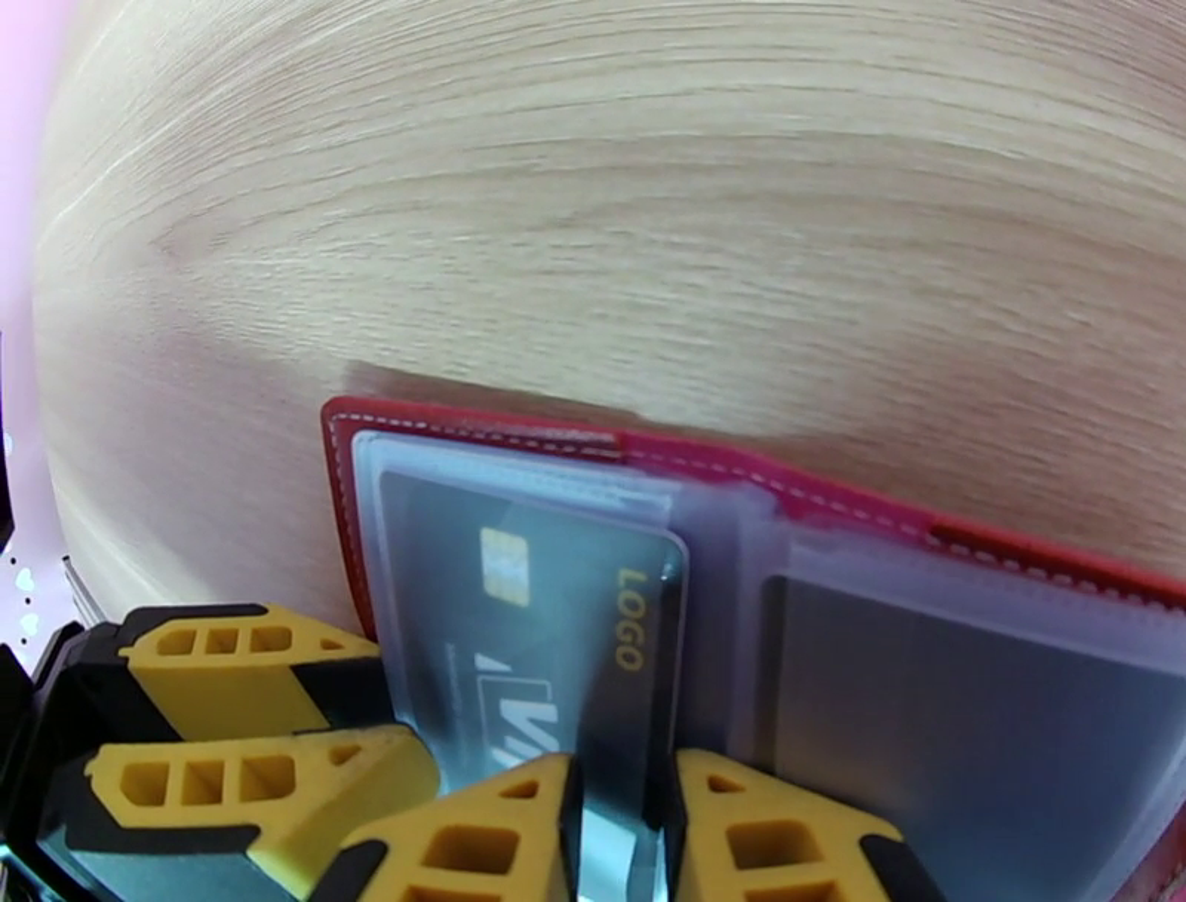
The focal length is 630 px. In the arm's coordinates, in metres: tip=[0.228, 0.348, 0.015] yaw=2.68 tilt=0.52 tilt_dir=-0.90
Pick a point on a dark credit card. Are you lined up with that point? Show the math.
Dark credit card: at (540, 623)
Going straight down, the gripper lands at: (631, 775)
Offset right in the image ≈ -0.015 m
Offset up in the image ≈ 0.025 m
Image right, in the arm's axes = (cos(yaw), sin(yaw)) = (cos(2.68), sin(2.68)) = (-0.895, 0.445)
Image up, in the arm's axes = (-sin(yaw), cos(yaw)) = (-0.445, -0.895)
Move = offset right * image right + offset up * image up = -0.015 * (-0.895, 0.445) + 0.025 * (-0.445, -0.895) = (0.002, -0.029) m
Goal = tip + move = (0.228, 0.348) + (0.002, -0.029) = (0.230, 0.319) m
Distance to move = sqrt(0.002^2 + (-0.029)^2) = 0.029 m
Lined up (within 0.02 m)? 0.029 >= 0.02, so no
